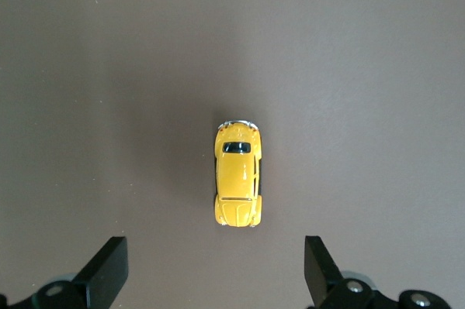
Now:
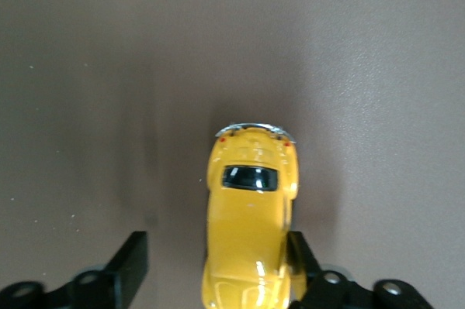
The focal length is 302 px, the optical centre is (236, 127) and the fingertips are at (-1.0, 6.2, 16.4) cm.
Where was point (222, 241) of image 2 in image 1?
[224, 181]
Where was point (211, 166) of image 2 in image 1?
[216, 144]
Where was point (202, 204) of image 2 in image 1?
[207, 169]
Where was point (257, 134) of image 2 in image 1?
[239, 126]
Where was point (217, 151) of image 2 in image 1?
[219, 136]
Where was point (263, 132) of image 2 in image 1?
[242, 124]
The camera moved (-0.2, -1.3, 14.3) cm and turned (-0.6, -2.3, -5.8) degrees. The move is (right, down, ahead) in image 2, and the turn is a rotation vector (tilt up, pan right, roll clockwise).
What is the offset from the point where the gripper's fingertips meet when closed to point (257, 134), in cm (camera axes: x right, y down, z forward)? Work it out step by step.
In image 1: (239, 126)
Lens distortion: too large to triangulate
Depth by eye ≈ 14.5 cm
Right of the camera = (x − centre x) × depth / focal length = (257 − 236) × 14.5 / 302 = 1.0 cm
Down from the camera = (y − centre y) × depth / focal length = (134 − 127) × 14.5 / 302 = 0.3 cm
From the fingertips = (right, down, depth) − fingertips = (1.0, 0.3, 14.5) − (-1.0, 6.2, 16.4) = (2.0, -5.9, -1.9) cm
Is that point where the fingertips would close? no
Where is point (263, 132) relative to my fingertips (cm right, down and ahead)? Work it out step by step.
In image 1: (242, 124)
Lens distortion: too large to triangulate
Depth by eye ≈ 14.8 cm
Right of the camera = (x − centre x) × depth / focal length = (263 − 236) × 14.8 / 302 = 1.3 cm
Down from the camera = (y − centre y) × depth / focal length = (132 − 127) × 14.8 / 302 = 0.2 cm
From the fingertips = (right, down, depth) − fingertips = (1.3, 0.2, 14.8) − (-1.0, 6.2, 16.4) = (2.3, -6.0, -1.6) cm
Is that point where the fingertips would close? no
